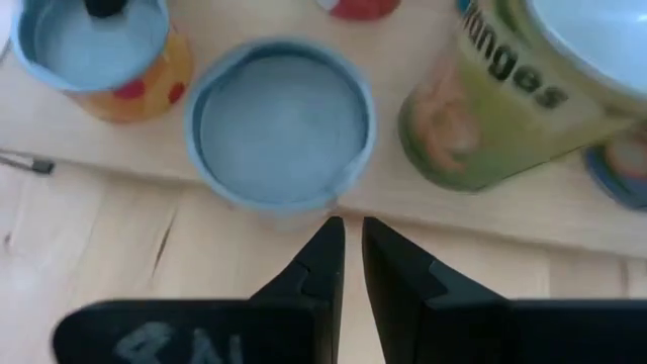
Question: Using depth, how far is the green can located at x=511, y=91 from the orange can located at x=96, y=56?
Answer: Roughly 17 cm.

Question: How far is the shelf located at x=485, y=218 from me, looking through this camera?
Answer: Roughly 17 cm.

Question: Give me the direct distance from pixel x=38, y=117 to the shelf located at x=485, y=218.
Answer: Roughly 23 cm.

Question: From the camera, how far is the green can located at x=511, y=91?
Answer: Roughly 10 cm.

Question: nearer the camera? the orange can located at x=96, y=56 or pixel x=130, y=199
Answer: The orange can located at x=96, y=56.

Question: Which of pixel x=40, y=54 and pixel x=326, y=25 is at the greater distance from the camera?
Answer: Pixel x=326, y=25.

Question: I need the actual distance from pixel x=130, y=199 to pixel x=23, y=278, not the on-screen one.
Answer: Roughly 7 cm.

